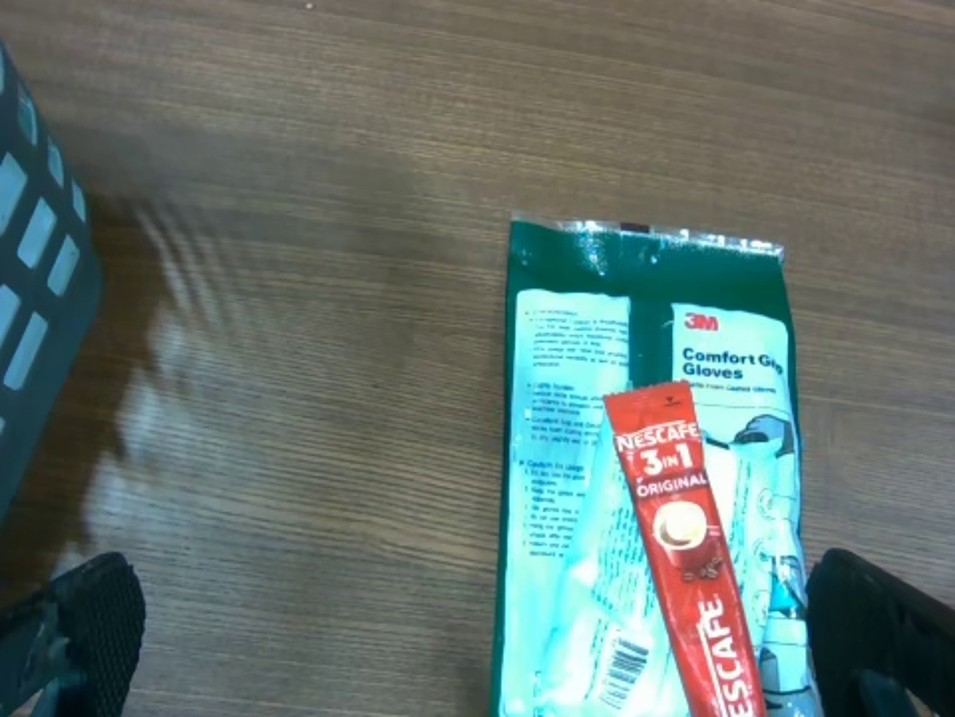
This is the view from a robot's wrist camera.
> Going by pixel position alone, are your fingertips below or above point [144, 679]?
Above
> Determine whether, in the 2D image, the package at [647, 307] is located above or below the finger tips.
Above
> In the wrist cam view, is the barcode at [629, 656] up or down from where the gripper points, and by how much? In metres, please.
Down by 0.117 metres
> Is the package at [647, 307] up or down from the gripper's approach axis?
Down
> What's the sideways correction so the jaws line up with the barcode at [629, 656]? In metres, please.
Right by 0.052 metres
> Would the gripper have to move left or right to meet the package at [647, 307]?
Right
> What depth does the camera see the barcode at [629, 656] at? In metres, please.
0.221 metres
